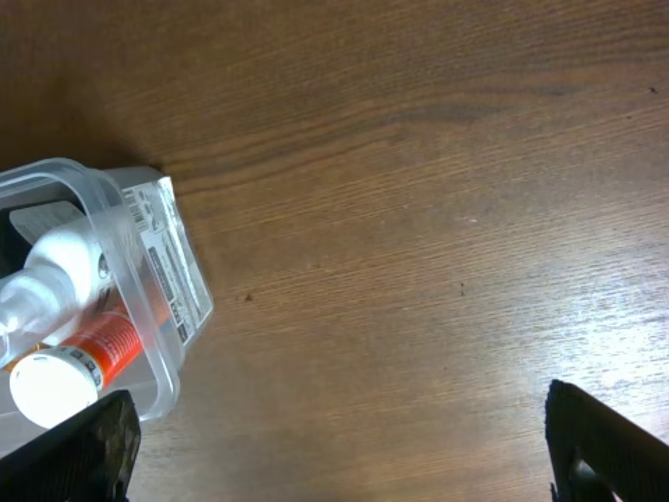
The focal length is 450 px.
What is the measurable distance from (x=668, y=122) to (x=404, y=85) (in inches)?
5.91

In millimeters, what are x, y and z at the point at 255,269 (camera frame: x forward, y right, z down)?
(302, -53, 13)

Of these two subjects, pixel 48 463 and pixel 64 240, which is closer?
pixel 48 463

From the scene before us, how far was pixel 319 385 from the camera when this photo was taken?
322 mm

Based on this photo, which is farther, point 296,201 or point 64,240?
point 296,201

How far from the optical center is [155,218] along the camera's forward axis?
25.4 cm

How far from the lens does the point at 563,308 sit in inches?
11.54

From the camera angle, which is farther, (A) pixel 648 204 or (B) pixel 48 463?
(A) pixel 648 204

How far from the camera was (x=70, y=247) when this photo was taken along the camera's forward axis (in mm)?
202

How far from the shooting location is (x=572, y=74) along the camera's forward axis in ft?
0.84

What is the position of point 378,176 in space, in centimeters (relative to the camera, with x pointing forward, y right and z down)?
(27.9, 2.7, -4.6)

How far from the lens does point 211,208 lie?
292 millimetres

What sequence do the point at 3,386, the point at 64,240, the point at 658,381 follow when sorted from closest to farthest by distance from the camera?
the point at 64,240 → the point at 658,381 → the point at 3,386

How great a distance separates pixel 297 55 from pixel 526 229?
0.17 meters

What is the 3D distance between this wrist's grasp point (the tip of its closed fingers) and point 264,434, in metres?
0.27

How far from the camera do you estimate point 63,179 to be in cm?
19.2

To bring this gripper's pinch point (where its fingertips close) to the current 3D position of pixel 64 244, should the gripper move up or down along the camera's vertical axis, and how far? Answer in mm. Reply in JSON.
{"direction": "up", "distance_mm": 37}

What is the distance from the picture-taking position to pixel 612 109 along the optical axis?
0.26 metres

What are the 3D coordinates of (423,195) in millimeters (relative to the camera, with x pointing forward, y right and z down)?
(280, 54, -34)

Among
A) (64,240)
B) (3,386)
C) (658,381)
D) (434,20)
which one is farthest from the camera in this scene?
(3,386)

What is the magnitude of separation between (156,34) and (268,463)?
30.8 cm

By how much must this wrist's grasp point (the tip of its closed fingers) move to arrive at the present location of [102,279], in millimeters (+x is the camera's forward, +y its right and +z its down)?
(121, -110, -21)

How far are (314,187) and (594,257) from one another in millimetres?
179

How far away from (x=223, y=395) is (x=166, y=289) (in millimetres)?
127

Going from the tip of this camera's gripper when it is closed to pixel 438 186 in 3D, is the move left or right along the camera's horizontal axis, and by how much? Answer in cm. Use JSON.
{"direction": "right", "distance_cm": 6.6}

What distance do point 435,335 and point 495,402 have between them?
6.6 cm

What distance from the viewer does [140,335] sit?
0.688 feet
